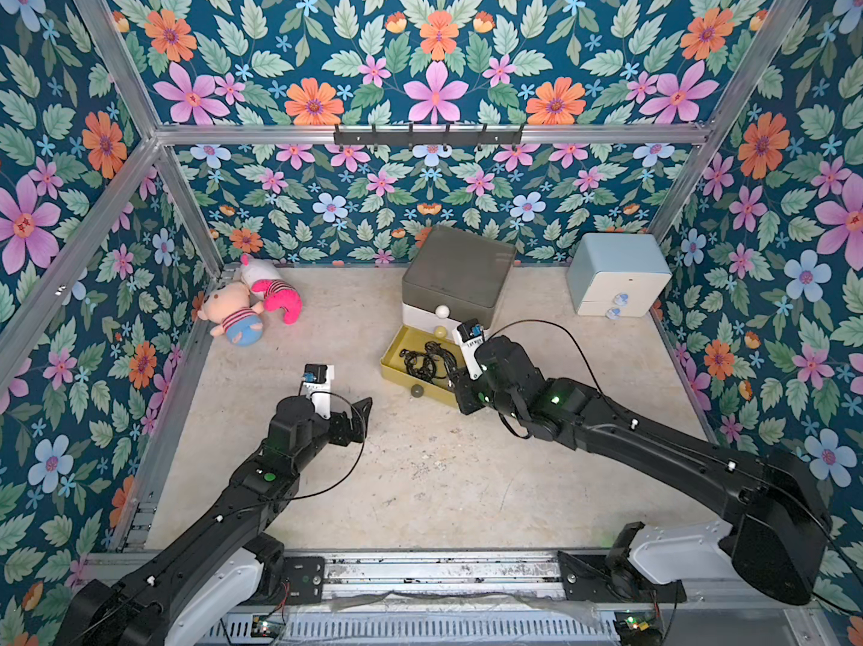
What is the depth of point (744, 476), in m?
0.44
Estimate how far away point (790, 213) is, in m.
0.78
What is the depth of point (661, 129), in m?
0.95
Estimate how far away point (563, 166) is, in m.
1.04
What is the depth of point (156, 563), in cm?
47.1
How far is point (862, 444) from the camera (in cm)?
66.5
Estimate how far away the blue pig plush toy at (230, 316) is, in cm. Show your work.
Edge pixels: (209, 333), (251, 298)
Real span ≈ 12.5 cm
Span in the image = sqrt((251 - 209)^2 + (333 - 298)^2) = 55 px
Focal length ≈ 440 px
Distance from the camera = focal length * real span / span in the image = 440 * 12.5 / 55 = 100.0 cm
